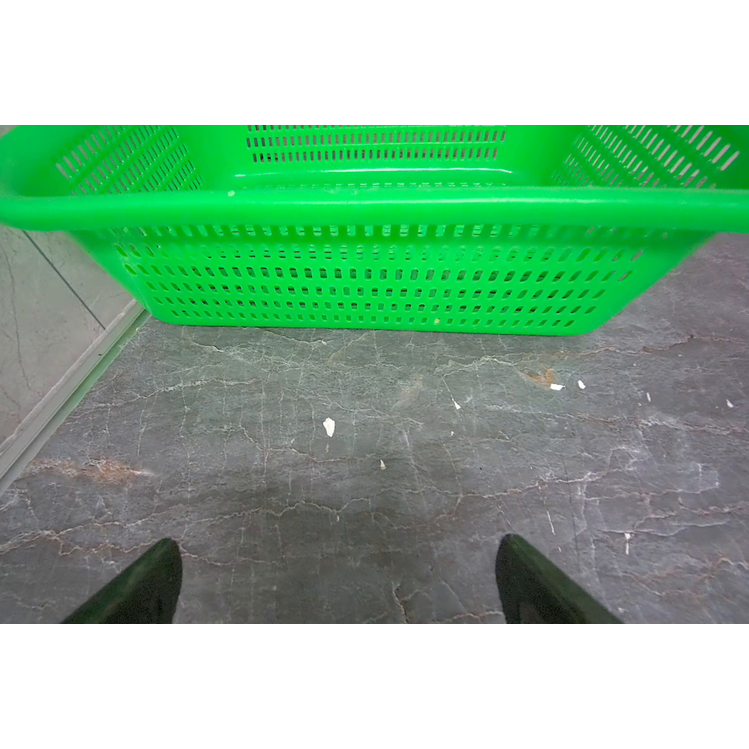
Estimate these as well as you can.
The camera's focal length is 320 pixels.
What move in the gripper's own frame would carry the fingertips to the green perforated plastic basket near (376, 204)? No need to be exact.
1cm to the right; 9cm up; 6cm forward.

